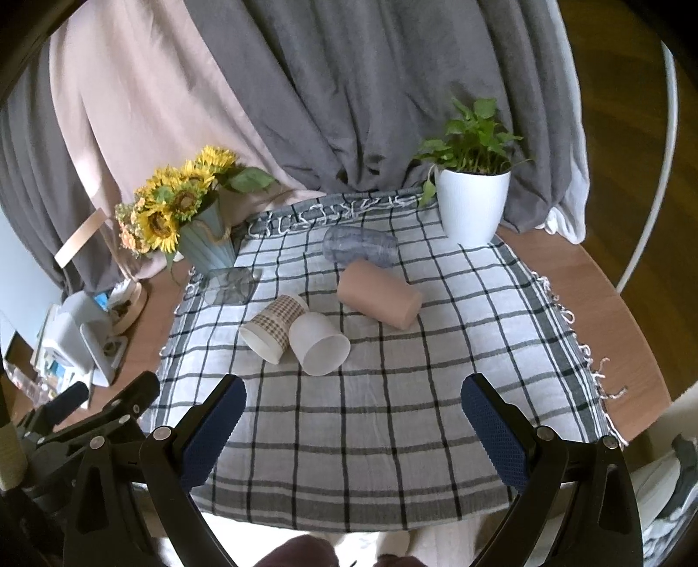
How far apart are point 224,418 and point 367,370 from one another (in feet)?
0.88

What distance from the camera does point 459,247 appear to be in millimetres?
470

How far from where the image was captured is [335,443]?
282 mm

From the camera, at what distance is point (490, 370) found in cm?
30.3

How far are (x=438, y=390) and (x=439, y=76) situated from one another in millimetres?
530

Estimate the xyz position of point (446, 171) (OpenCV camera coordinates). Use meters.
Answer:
(0.151, -0.205, 0.376)

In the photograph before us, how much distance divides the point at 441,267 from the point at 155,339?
603 mm

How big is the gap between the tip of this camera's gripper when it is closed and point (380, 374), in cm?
21.7

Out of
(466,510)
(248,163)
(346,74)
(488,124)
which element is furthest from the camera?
(248,163)

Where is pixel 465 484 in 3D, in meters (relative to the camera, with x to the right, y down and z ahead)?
(0.122, 0.198, 0.219)

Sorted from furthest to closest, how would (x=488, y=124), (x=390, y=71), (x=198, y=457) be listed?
(x=390, y=71) → (x=488, y=124) → (x=198, y=457)

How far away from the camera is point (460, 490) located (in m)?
0.21

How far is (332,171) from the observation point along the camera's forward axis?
536mm

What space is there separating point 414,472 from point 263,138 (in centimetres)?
69.4

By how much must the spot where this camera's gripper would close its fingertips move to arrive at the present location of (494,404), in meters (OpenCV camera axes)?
(0.049, 0.001, -0.049)

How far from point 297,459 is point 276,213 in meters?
0.53

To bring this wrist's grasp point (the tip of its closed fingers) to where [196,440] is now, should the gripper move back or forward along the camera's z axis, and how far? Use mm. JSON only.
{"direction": "back", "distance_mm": 62}

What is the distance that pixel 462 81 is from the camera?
334mm

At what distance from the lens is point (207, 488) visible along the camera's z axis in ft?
0.82

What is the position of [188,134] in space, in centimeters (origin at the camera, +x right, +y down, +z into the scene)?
(-36.7, -37.0, 43.3)

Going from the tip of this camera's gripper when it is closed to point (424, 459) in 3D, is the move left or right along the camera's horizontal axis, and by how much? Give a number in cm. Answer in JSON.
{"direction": "right", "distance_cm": 7.9}

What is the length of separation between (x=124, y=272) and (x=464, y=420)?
901mm

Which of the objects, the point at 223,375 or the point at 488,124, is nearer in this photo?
the point at 488,124

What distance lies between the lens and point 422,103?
1.446 feet

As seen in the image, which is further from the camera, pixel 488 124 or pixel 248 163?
pixel 248 163

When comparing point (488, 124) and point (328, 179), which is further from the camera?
point (328, 179)

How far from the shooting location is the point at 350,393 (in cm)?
32.5
